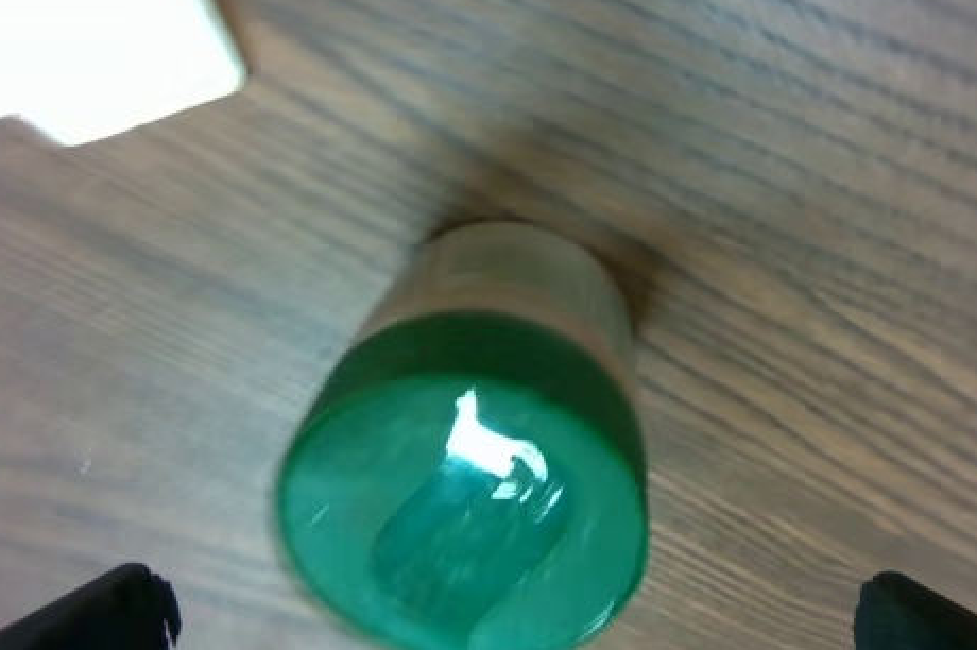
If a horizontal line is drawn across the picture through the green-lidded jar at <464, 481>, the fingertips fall below it.
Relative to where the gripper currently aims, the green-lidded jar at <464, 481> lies 1.0 centimeters to the left and 0.5 centimeters up.
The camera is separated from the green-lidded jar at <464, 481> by 11.2 centimeters.
